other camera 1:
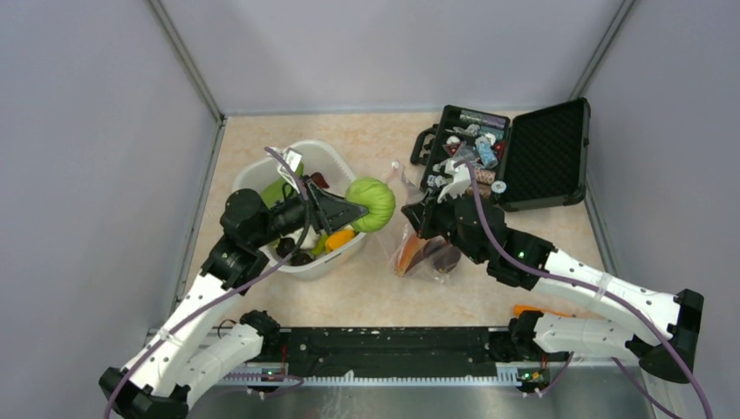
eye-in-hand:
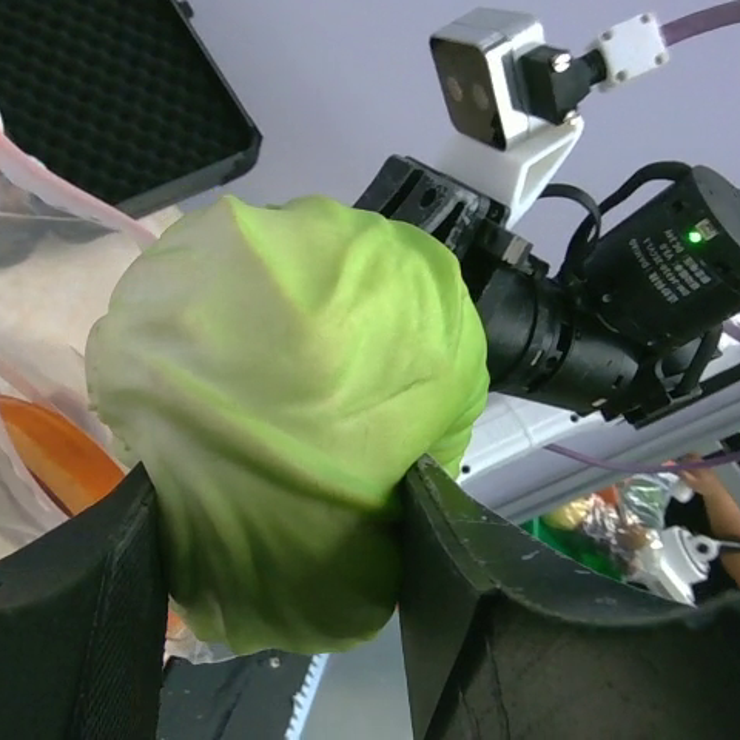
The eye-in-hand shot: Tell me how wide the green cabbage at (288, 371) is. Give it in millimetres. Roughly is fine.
62
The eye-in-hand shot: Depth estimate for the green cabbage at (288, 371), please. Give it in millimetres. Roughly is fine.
109
